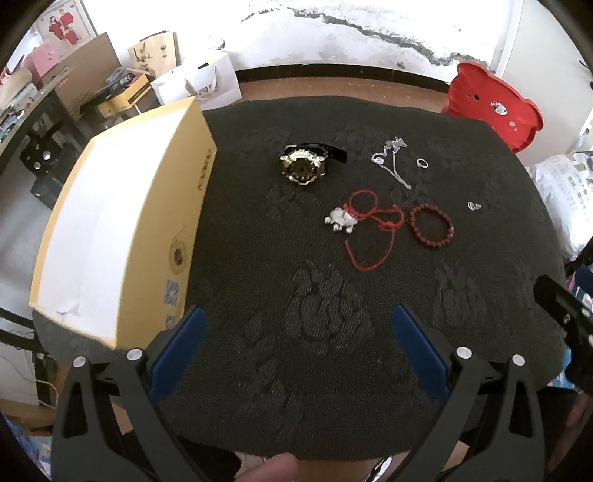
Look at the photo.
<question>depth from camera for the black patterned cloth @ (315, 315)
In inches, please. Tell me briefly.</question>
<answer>Maybe 8.8 in.</answer>
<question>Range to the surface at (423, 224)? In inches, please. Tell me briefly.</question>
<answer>Maybe 10.2 in.</answer>
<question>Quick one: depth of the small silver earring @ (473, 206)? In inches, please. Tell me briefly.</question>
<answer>Roughly 10.4 in from the viewpoint.</answer>
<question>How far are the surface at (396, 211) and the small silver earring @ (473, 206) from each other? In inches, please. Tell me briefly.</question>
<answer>About 5.6 in.</answer>
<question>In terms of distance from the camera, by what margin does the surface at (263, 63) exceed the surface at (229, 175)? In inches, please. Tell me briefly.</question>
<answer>About 33.7 in further away.</answer>
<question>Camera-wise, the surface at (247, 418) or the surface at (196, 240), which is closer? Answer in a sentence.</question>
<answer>The surface at (247, 418) is nearer.</answer>
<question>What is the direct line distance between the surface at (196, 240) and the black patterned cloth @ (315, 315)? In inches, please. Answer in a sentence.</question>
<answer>That's roughly 6.8 in.</answer>
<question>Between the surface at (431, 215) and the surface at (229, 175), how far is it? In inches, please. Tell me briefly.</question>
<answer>roughly 11.3 in</answer>
